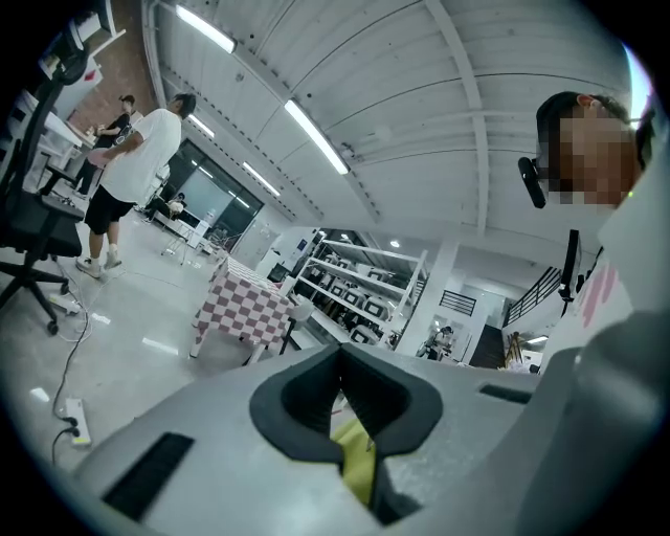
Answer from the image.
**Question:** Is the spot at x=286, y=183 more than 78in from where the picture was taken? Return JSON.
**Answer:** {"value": true}

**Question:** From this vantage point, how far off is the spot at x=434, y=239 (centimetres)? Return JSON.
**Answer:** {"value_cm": 240.6}

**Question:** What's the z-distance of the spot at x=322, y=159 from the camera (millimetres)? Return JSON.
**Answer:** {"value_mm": 2595}

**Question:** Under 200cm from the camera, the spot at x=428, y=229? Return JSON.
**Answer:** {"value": false}

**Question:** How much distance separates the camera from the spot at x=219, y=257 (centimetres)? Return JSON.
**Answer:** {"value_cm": 428.4}

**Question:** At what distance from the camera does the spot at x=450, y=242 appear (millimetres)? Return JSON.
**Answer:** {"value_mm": 2171}

